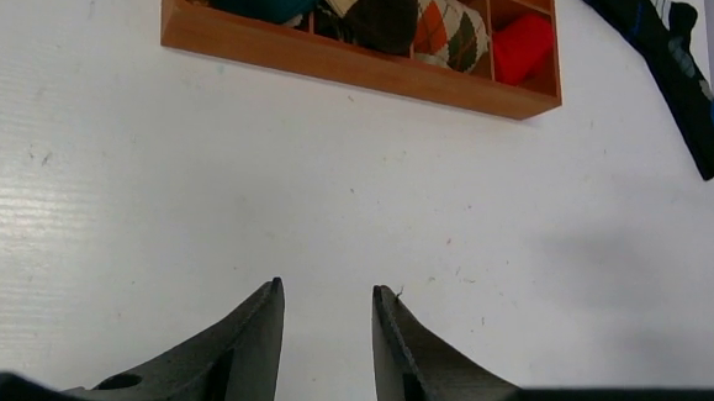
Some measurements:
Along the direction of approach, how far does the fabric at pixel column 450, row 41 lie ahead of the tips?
284 mm
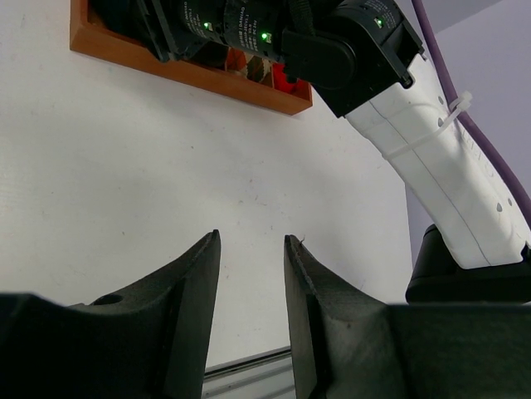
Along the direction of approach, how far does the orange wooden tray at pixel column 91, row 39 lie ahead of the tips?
258 mm
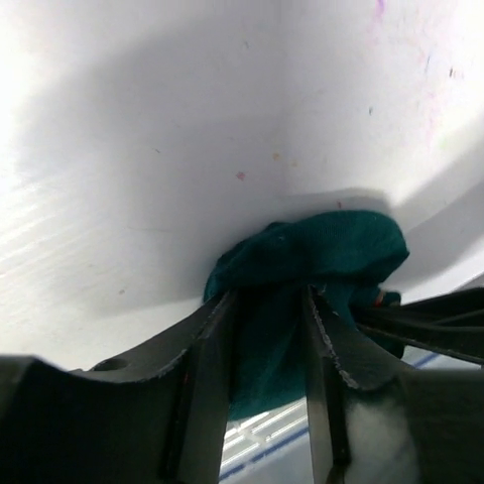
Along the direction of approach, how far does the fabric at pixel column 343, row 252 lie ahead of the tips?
9 mm
